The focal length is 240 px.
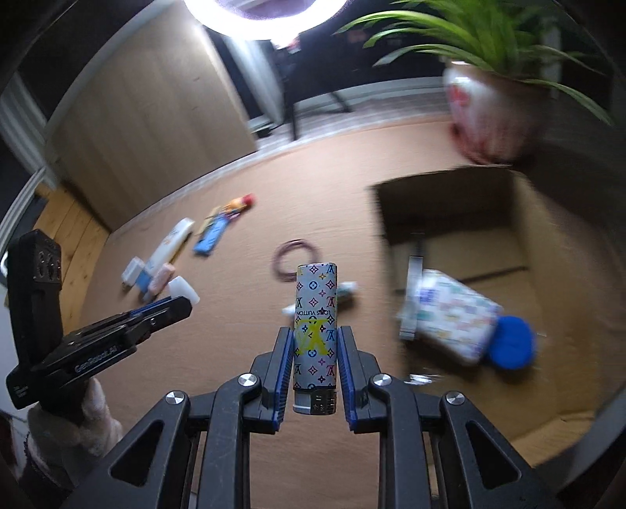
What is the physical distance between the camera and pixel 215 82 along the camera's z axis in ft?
1.086

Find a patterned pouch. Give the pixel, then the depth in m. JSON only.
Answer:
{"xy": [449, 317], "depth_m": 0.166}

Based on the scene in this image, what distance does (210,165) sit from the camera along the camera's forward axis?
469mm

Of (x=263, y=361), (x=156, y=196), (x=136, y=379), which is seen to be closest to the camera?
(x=263, y=361)

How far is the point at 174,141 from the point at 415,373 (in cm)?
59.1

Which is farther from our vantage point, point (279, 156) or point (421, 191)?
point (279, 156)

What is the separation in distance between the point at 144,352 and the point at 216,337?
0.155 meters

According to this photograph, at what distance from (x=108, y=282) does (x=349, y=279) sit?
569 mm

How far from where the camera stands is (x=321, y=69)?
1.398 ft

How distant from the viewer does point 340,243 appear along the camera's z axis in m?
0.273

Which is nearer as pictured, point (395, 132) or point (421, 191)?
point (421, 191)

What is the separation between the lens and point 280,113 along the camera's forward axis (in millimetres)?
476

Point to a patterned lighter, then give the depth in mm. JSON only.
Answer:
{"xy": [316, 320], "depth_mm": 117}

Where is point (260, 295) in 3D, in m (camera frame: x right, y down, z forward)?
(-0.061, 0.027, 0.273)

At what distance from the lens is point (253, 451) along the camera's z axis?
0.186 m

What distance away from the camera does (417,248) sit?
0.695 ft

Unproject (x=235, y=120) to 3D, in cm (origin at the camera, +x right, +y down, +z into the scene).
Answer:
(-15.7, -30.3, 39.9)

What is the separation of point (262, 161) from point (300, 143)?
8.1cm

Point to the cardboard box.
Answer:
(548, 219)

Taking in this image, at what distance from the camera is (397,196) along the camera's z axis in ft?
0.732
